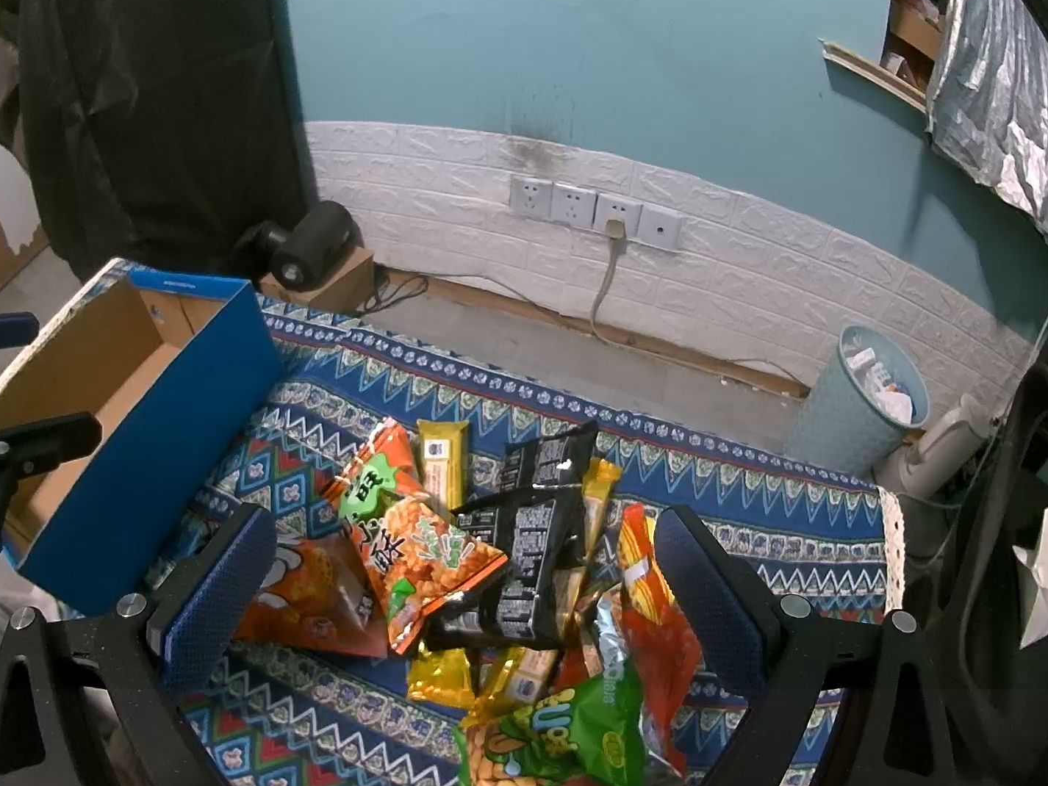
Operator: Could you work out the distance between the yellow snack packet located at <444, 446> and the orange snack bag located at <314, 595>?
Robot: 0.149 metres
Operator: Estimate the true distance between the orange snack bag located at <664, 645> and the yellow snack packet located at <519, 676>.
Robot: 0.093 metres
